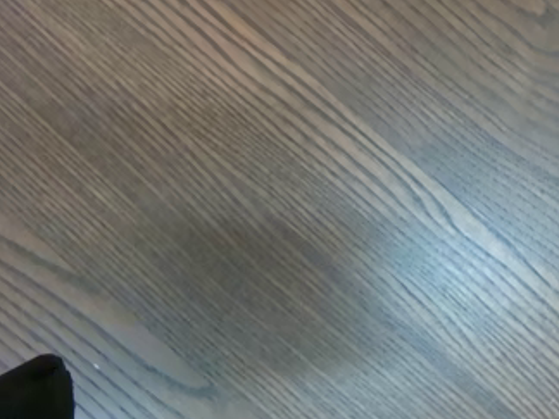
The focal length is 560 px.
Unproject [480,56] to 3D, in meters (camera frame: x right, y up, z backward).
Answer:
(0.116, 0.089, -0.309)

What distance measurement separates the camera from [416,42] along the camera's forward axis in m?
0.31

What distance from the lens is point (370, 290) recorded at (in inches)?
12.11

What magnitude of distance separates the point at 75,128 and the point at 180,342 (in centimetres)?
12.9

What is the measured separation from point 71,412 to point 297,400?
0.743 ft

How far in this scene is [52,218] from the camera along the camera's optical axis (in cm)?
32.0

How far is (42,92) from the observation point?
0.32 metres

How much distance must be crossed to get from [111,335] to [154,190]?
80mm

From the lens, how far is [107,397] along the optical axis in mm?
314

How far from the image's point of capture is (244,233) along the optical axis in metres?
0.31

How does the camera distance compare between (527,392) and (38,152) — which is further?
(38,152)

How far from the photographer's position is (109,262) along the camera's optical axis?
317mm

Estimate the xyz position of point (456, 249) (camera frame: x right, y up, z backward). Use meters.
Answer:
(0.099, -0.022, -0.306)

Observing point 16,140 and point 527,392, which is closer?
point 527,392

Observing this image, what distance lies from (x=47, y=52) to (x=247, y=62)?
0.11m

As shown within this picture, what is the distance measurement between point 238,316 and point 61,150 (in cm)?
13.2

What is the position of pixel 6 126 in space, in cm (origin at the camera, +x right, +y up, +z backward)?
(-14.6, 4.5, -32.3)

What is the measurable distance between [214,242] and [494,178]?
160 mm

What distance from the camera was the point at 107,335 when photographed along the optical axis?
1.035 feet

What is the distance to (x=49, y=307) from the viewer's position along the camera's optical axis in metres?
0.32
